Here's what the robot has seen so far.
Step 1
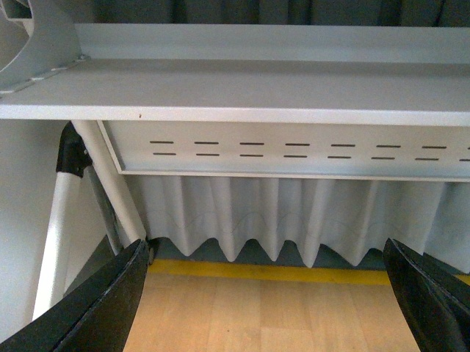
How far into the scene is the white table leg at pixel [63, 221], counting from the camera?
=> That's 20.5 inches.
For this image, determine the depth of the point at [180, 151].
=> 24.2 inches.
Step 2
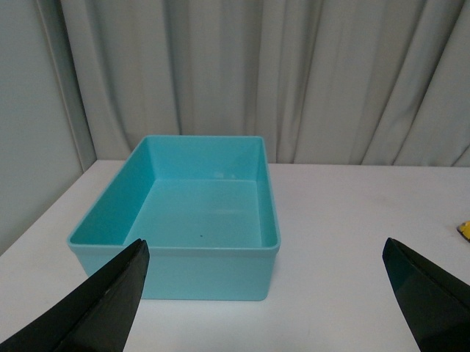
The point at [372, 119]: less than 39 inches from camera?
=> Yes.
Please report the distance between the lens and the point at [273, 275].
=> The camera is 16.2 inches from the point at [273, 275].
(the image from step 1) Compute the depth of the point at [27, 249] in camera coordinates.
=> The point at [27, 249] sits about 21.2 inches away.
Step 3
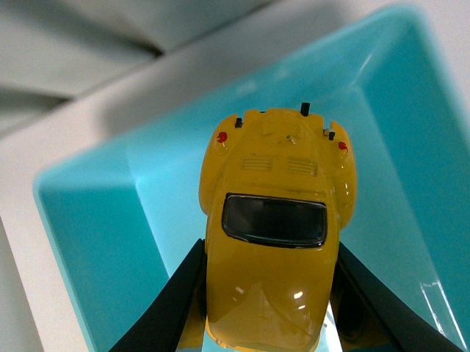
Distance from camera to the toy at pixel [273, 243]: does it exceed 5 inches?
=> No.
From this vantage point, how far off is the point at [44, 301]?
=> The camera is 12.7 inches from the point at [44, 301].
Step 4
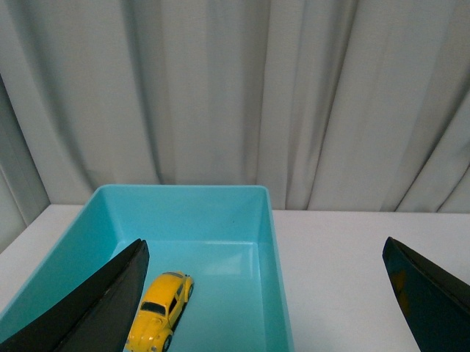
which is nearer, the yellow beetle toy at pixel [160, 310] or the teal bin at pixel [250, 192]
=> Should be the yellow beetle toy.
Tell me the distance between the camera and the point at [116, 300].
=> About 3.1 inches.
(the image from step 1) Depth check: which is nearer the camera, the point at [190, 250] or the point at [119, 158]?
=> The point at [119, 158] is nearer.
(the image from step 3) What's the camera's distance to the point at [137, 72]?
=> Depth: 10.9 inches.
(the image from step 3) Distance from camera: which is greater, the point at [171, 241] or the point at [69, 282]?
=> The point at [171, 241] is the more distant one.
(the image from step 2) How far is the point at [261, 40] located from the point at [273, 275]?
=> 16.2 inches
